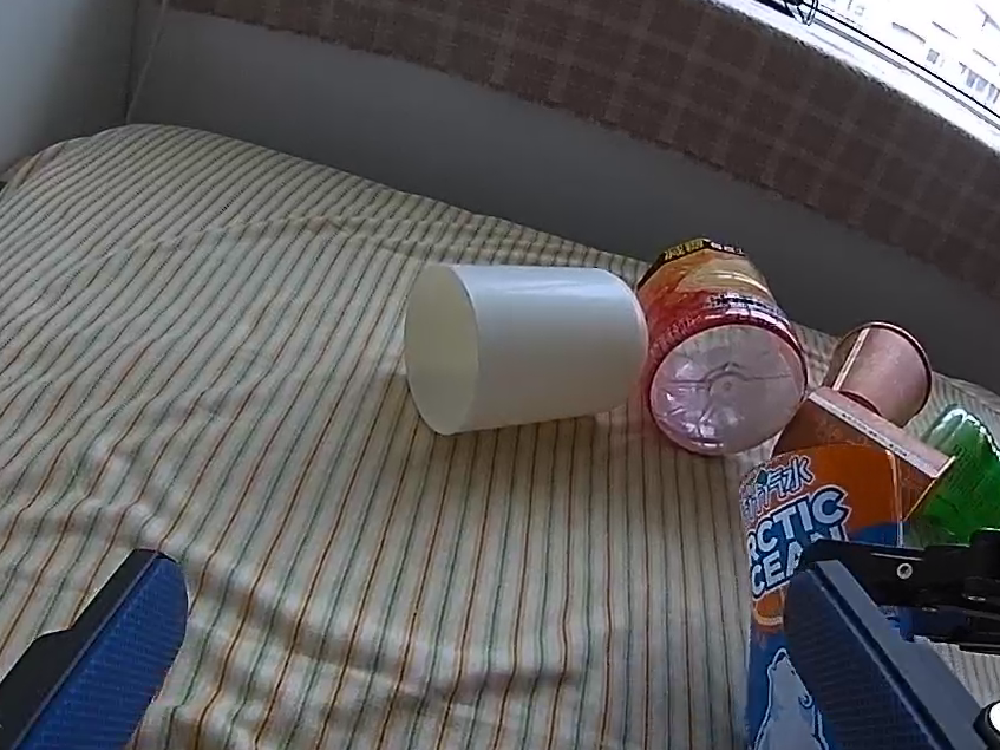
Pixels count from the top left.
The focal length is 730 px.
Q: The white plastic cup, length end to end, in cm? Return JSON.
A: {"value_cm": 11.1}
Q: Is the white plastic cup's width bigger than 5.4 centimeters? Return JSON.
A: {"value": true}
